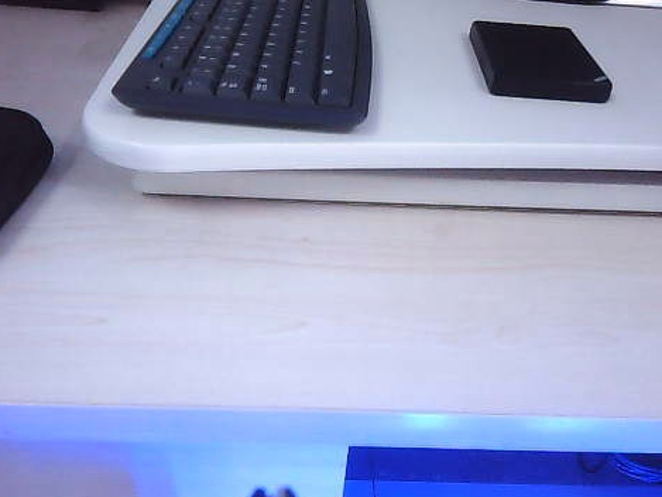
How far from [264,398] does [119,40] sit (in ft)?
1.497

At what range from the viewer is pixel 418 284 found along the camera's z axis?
0.358m

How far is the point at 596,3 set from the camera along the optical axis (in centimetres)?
62.3

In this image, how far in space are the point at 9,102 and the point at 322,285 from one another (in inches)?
12.30

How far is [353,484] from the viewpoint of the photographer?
108.4 centimetres

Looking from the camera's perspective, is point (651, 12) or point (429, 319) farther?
point (651, 12)

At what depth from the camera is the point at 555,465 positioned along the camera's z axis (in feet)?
3.755

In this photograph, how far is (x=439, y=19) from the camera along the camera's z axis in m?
0.554

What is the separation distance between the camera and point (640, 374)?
0.314 meters

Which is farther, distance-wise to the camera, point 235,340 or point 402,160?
point 402,160

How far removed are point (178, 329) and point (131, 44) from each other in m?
0.219

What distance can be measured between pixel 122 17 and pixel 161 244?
401 millimetres

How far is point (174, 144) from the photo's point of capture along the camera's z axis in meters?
0.347

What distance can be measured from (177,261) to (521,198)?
0.213m

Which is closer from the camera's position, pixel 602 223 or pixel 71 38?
pixel 602 223

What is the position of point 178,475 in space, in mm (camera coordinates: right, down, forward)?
(-121, 180, 511)

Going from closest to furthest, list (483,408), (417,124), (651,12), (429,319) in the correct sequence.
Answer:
1. (483,408)
2. (429,319)
3. (417,124)
4. (651,12)

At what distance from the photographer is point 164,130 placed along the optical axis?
35.5cm

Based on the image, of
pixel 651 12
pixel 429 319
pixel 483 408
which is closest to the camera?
pixel 483 408

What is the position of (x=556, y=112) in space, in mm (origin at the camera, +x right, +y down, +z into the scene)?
(146, -88, 414)

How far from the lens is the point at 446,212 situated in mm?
417

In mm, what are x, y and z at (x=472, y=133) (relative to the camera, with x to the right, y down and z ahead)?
(84, -69, 382)

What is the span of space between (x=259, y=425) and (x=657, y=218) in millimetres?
301
